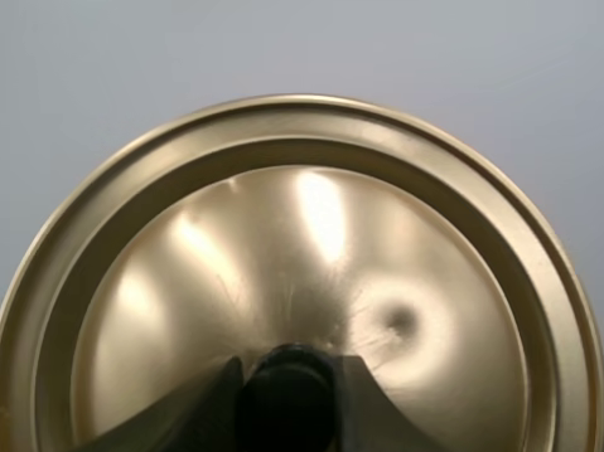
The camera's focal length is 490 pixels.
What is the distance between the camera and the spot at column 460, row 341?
About 13.8 cm from the camera.

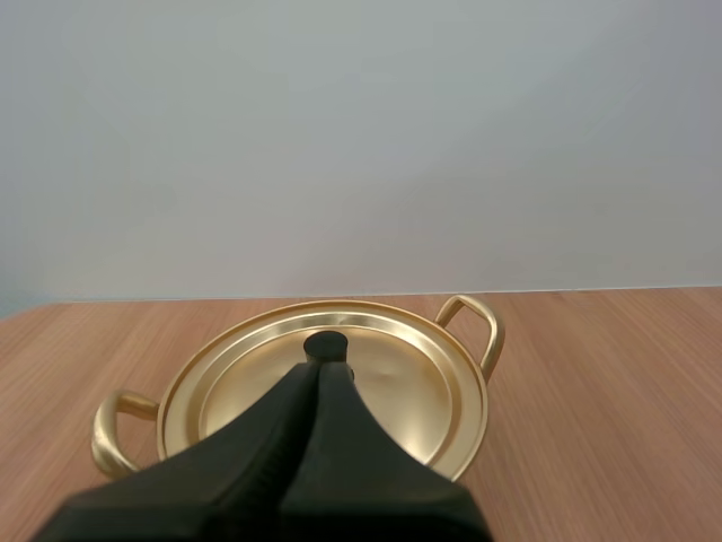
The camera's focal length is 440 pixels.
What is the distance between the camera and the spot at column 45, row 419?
About 31.1 cm from the camera.

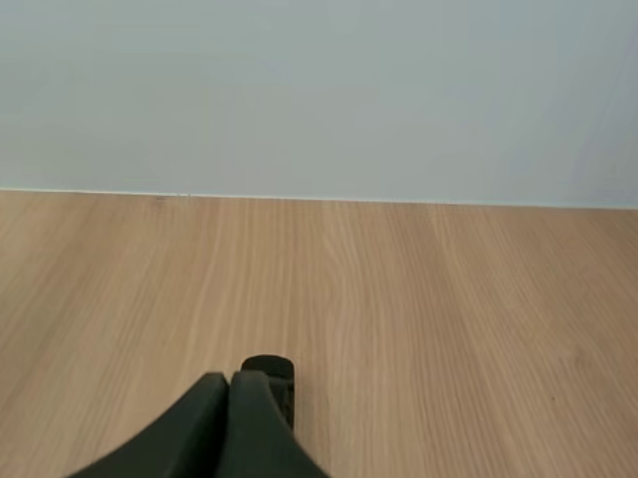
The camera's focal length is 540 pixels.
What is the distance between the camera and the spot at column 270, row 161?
About 41.9 cm from the camera.

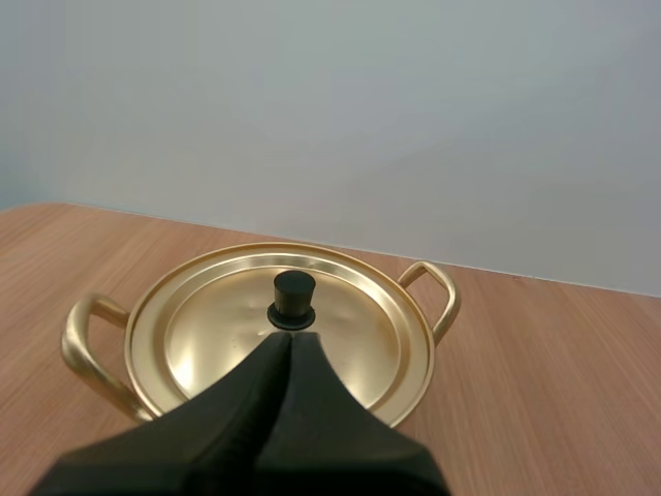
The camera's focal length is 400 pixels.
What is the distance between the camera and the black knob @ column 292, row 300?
About 21.0 cm from the camera.

